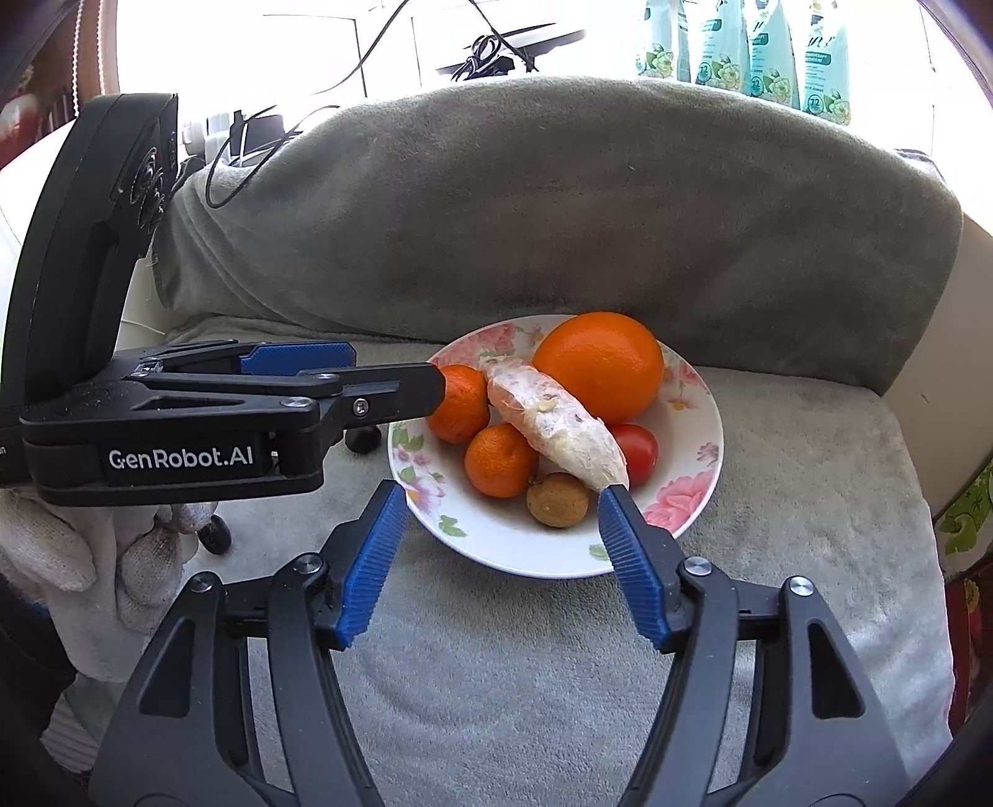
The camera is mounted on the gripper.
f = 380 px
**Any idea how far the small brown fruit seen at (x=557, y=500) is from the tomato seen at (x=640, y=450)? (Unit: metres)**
approx 0.047 metres

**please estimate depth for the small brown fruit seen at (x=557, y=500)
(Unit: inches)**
6.4 inches, roughly.

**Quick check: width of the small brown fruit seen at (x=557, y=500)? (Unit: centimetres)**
Just about 2.9 centimetres.

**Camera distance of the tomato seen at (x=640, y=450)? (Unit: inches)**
About 6.8 inches from the camera.

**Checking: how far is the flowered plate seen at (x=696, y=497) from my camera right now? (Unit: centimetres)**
Roughly 15.1 centimetres.

